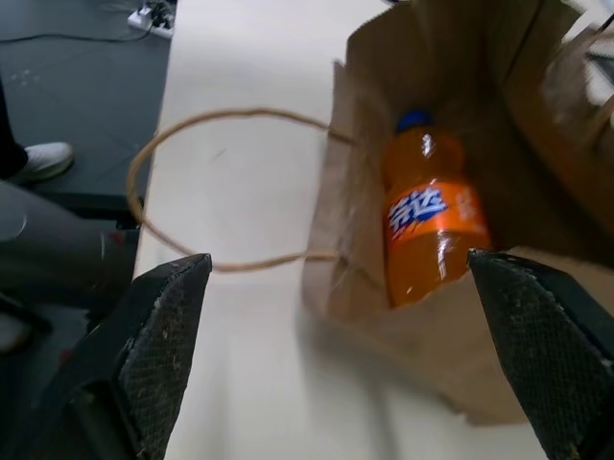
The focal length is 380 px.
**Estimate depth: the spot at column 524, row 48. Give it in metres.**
0.224 metres

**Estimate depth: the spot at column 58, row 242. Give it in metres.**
0.357 metres

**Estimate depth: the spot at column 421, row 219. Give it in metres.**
0.216 metres

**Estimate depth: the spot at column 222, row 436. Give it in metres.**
0.170 metres

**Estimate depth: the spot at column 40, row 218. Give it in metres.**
0.343 metres

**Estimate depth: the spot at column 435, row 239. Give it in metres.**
0.208 metres

